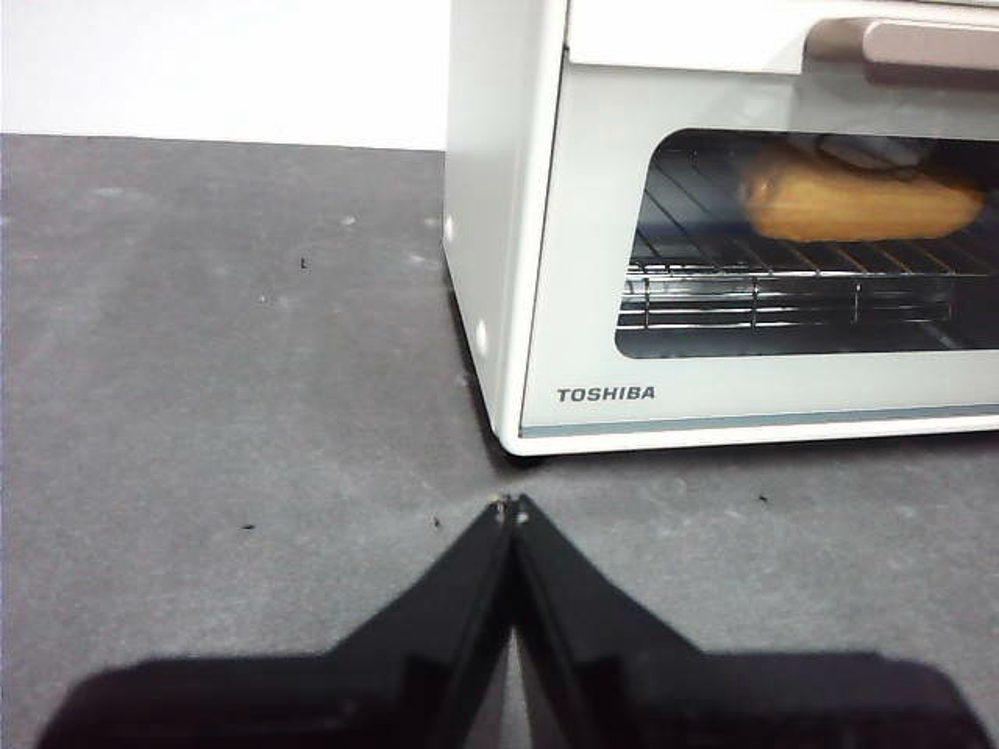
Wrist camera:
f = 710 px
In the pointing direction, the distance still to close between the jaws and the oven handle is 0.107 m.
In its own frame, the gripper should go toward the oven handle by 0.107 m right and 0.085 m up.
